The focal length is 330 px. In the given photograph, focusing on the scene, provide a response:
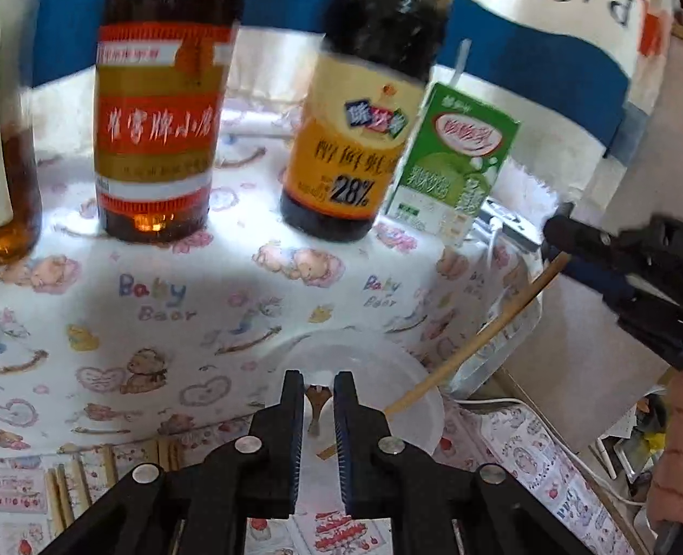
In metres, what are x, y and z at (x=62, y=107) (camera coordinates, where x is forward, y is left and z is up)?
(0.101, 0.131, 0.086)

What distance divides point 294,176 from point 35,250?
143 millimetres

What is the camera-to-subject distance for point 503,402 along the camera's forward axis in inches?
14.16

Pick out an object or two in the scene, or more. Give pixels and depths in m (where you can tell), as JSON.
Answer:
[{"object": "clear round plastic container", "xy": [413, 425]}, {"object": "worktop", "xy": [99, 324], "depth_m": 0.116}, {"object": "small brown utensil handle", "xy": [314, 403]}]

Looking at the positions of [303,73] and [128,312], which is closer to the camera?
[128,312]

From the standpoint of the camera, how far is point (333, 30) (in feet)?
0.426

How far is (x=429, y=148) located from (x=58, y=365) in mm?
256

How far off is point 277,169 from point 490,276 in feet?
0.678

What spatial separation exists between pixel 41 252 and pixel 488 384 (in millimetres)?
483

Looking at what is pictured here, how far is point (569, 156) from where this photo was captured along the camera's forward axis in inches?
7.08

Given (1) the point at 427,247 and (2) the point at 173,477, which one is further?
(1) the point at 427,247

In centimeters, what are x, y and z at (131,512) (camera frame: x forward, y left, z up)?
(4.5, 4.2, -4.8)

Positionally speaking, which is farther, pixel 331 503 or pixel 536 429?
pixel 536 429

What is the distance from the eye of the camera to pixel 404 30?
12.1cm

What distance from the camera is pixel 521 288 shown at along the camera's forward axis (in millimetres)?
339

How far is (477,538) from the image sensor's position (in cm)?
5.0

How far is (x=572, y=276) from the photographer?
0.544 ft

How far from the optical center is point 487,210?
0.297 m
